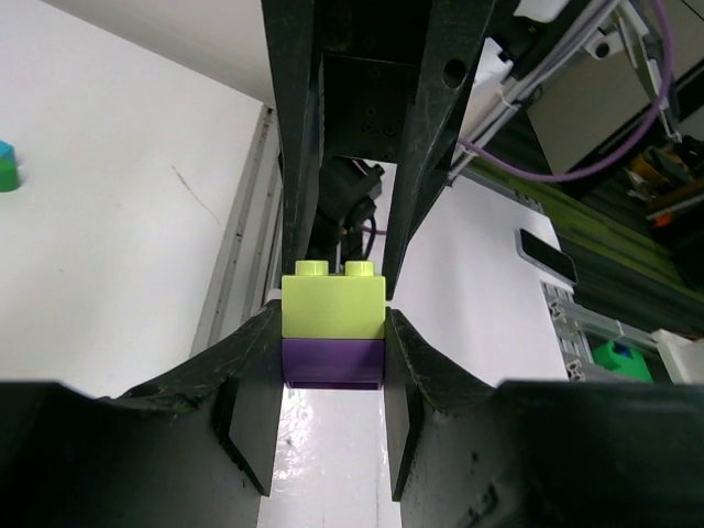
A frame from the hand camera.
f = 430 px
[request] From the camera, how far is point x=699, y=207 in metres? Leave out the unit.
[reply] 3.496
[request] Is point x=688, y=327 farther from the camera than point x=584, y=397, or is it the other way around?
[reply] point x=688, y=327
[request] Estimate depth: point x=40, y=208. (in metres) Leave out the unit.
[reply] 0.434
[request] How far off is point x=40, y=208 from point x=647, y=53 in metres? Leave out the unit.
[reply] 0.814
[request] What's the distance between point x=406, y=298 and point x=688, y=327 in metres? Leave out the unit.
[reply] 3.303
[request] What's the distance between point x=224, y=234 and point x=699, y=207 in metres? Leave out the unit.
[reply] 4.242
